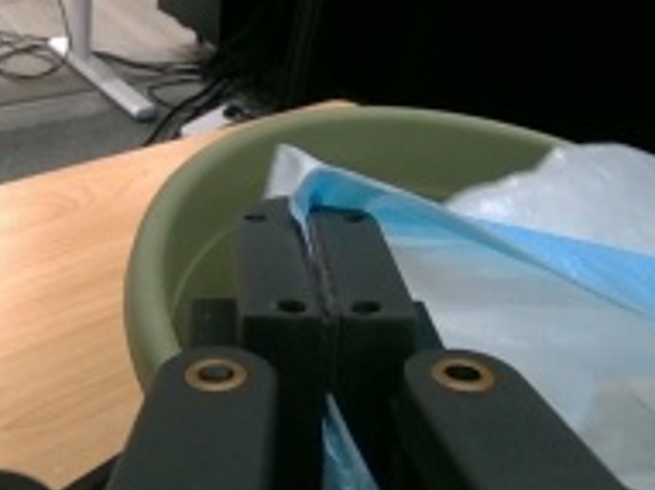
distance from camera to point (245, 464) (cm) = 6
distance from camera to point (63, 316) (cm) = 44
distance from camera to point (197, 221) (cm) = 23
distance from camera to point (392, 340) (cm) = 9
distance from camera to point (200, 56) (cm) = 235
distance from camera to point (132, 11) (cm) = 254
